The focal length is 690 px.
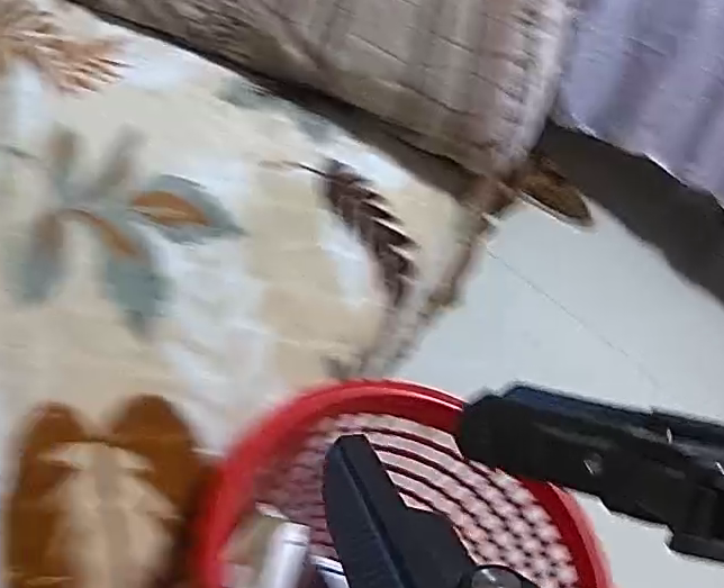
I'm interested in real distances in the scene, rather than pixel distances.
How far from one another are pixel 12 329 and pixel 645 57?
1.762 metres

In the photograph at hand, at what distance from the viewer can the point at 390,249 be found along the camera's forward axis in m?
0.469

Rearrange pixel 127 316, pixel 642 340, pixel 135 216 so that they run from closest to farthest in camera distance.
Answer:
pixel 127 316, pixel 135 216, pixel 642 340

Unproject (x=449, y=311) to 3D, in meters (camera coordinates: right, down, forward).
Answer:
(0.157, 0.032, 1.232)

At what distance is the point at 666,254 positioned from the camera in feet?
6.265

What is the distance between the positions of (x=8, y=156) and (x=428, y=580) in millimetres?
369

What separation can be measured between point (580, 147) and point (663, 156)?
40.9cm

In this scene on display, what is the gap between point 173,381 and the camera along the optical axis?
306mm

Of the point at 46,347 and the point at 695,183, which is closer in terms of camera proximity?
the point at 46,347

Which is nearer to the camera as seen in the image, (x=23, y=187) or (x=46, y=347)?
(x=46, y=347)

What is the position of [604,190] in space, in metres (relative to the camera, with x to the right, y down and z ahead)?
(0.752, -0.297, 2.006)

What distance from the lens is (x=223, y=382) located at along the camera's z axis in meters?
0.322

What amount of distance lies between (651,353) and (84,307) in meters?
1.428

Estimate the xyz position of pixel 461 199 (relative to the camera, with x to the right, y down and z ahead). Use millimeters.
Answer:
(85, -77, 575)

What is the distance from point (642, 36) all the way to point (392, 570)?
1.837m

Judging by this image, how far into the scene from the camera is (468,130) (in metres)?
0.521

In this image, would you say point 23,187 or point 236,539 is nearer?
point 236,539

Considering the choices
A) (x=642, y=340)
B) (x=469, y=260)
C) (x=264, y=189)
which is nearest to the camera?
(x=264, y=189)

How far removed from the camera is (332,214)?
45.6cm

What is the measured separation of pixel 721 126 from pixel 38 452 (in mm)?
1863

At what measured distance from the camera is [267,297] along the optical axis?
375mm

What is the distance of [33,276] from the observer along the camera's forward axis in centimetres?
30.4

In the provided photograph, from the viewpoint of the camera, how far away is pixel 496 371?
1.171 metres
